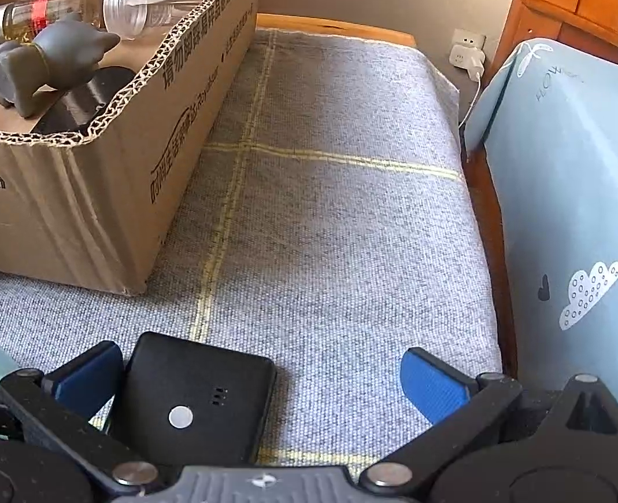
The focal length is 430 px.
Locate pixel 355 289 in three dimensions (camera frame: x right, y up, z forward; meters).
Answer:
(0.019, -0.015, 0.174)

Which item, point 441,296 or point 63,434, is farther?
point 441,296

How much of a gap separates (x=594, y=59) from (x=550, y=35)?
0.110 meters

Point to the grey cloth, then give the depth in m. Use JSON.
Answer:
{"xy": [336, 228], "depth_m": 0.193}

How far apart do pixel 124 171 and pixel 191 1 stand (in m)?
0.228

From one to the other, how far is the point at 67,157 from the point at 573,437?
0.131 metres

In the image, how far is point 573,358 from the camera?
1.605ft

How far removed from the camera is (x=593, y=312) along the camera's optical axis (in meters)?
0.470

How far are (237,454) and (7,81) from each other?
21.6 centimetres

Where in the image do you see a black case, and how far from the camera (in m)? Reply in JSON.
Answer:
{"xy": [191, 407], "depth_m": 0.116}

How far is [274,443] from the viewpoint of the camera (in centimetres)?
12.7

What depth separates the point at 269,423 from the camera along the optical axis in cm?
13.1

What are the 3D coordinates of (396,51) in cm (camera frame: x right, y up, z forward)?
(7.4, 15.9, 31.5)

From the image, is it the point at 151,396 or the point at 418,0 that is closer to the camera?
the point at 151,396

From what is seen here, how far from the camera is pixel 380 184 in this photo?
0.216m

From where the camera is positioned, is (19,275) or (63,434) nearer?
(63,434)

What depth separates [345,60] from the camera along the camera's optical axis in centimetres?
29.8

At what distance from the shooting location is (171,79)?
0.141 metres

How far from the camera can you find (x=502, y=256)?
2.517 feet
